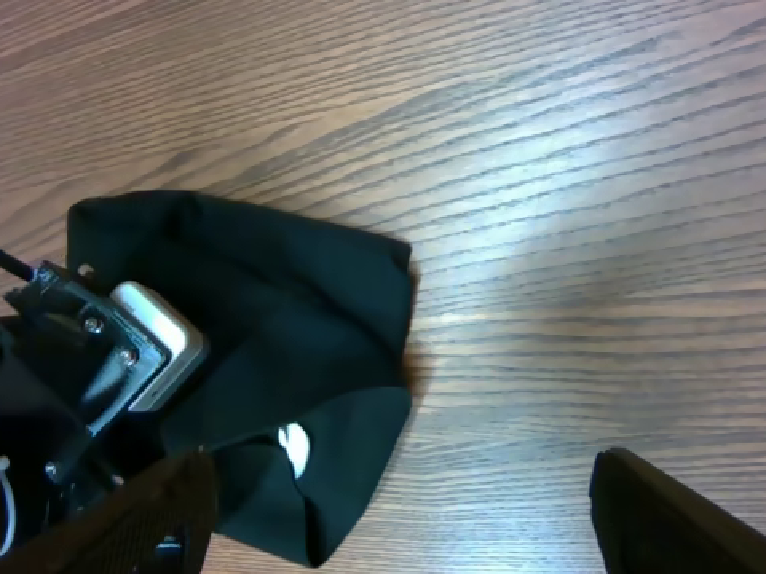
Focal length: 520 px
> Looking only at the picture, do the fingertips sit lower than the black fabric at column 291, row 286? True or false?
True.
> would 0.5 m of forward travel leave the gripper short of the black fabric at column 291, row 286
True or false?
False.
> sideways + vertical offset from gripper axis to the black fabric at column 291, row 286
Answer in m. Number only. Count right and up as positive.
(-0.066, -0.055)
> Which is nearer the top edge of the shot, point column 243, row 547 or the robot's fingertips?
The robot's fingertips.
